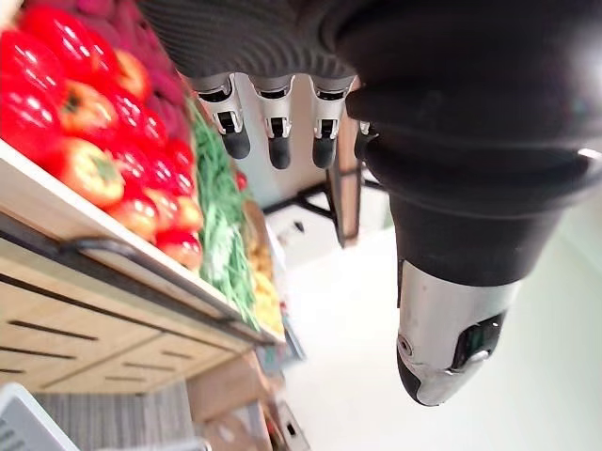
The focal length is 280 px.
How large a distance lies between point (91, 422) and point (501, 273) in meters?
1.096

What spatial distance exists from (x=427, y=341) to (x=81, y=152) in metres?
0.377

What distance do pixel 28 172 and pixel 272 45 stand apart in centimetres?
29.0

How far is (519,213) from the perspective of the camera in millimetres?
65

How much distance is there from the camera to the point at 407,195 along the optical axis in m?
0.074

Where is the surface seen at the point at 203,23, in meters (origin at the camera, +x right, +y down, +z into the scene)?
(-0.027, -0.054, 0.072)

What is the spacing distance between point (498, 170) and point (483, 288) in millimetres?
41

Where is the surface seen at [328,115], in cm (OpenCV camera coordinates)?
(1.1, -7.0, 16.6)

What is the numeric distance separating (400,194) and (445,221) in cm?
1.4

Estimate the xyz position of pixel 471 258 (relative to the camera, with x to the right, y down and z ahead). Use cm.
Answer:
(4.6, 0.7, 8.1)

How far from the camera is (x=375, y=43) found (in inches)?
2.20

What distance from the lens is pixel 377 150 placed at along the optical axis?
7.7cm

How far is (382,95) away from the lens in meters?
0.061

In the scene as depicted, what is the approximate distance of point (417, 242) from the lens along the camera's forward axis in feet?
0.284

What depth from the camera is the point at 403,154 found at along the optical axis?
2.78 inches

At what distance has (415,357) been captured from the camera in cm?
12.9

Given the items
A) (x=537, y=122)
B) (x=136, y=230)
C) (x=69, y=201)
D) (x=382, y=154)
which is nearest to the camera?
(x=537, y=122)

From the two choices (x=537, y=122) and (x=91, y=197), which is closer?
(x=537, y=122)

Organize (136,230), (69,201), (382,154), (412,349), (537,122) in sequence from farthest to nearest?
(136,230)
(69,201)
(412,349)
(382,154)
(537,122)

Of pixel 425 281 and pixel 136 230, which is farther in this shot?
pixel 136 230

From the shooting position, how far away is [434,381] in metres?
0.133

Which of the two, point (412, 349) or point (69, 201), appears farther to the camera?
point (69, 201)
